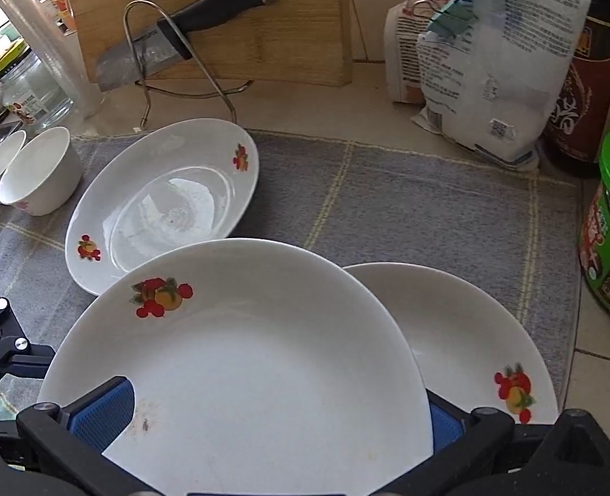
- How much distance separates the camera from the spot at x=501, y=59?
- 21.8 cm.
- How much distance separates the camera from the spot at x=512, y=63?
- 21.3 cm.
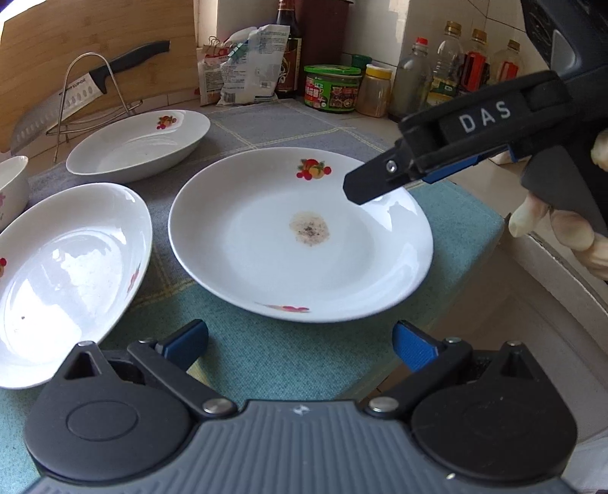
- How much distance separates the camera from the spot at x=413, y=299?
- 18.2 cm.
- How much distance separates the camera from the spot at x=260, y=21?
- 43.4 cm.
